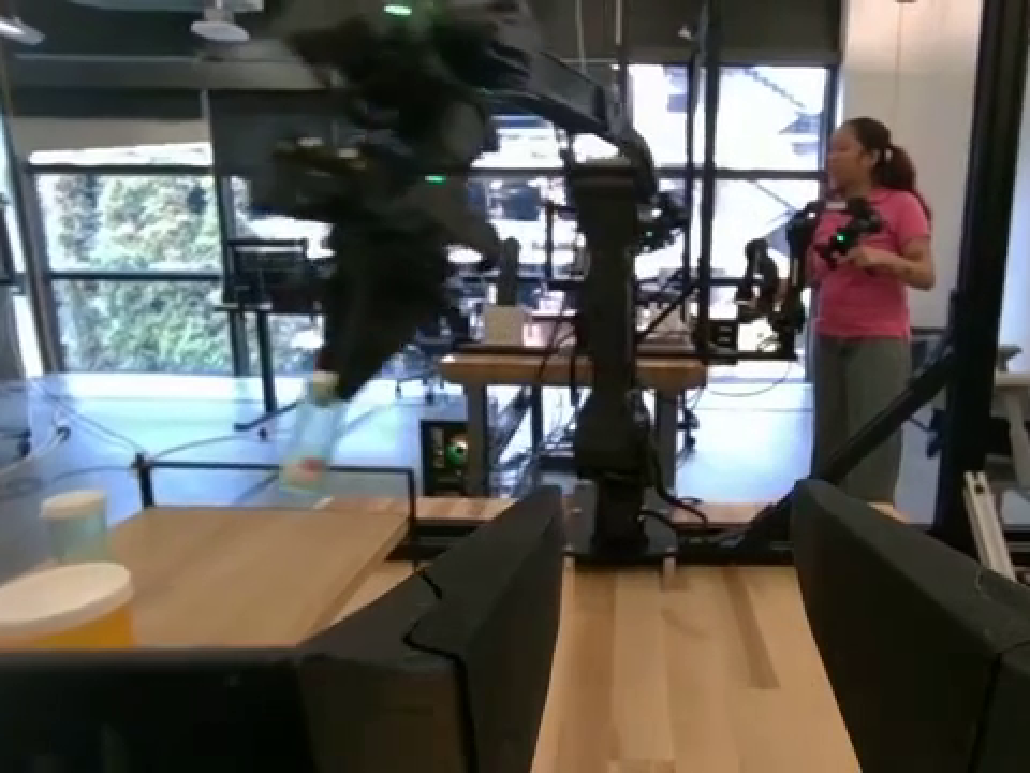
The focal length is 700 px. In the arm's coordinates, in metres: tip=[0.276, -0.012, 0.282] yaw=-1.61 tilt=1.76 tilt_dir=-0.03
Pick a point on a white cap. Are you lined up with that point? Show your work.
White cap: at (54, 600)
Going straight down, the gripper lands: below the image
Error right in the image ≈ -0.207 m
Error up in the image ≈ 0.123 m
Image right, in the arm's axes = (cos(yaw), sin(yaw)) = (cos(-1.61), sin(-1.61)) = (-0.039, -0.999)
Image up, in the arm's axes = (-sin(yaw), cos(yaw)) = (0.999, -0.039)
Move = error right · image right + error up · image up = -0.207 · (-0.039, -0.999) + 0.123 · (0.999, -0.039) = (0.131, 0.202) m
Target = tip + move = (0.276, -0.012) + (0.131, 0.202) = (0.407, 0.190) m
Length of the move = √(0.131² + 0.202²) = 0.241 m
Lined up (within 0.02 m)? 0.241 ≥ 0.02, so no
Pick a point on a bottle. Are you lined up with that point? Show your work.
Bottle: at (320, 411)
Going straight down, the gripper lands: below the image
Error right in the image ≈ -0.170 m
Error up in the image ≈ 0.266 m
Image right, in the arm's axes = (cos(yaw), sin(yaw)) = (cos(-1.61), sin(-1.61)) = (-0.039, -0.999)
Image up, in the arm's axes = (-sin(yaw), cos(yaw)) = (0.999, -0.039)
Move = error right · image right + error up · image up = -0.170 · (-0.039, -0.999) + 0.266 · (0.999, -0.039) = (0.272, 0.159) m
Target = tip + move = (0.276, -0.012) + (0.272, 0.159) = (0.548, 0.147) m
Length of the move = √(0.272² + 0.159²) = 0.315 m
Lined up (within 0.02 m)? 0.315 ≥ 0.02, so no
